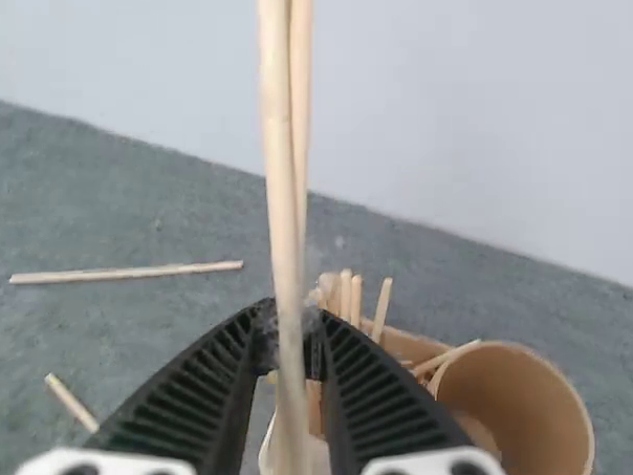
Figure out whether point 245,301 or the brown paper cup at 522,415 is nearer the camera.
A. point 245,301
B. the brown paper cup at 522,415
B.
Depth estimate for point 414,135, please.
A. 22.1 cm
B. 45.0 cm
B.
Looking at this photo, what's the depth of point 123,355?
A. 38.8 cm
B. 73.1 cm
A.
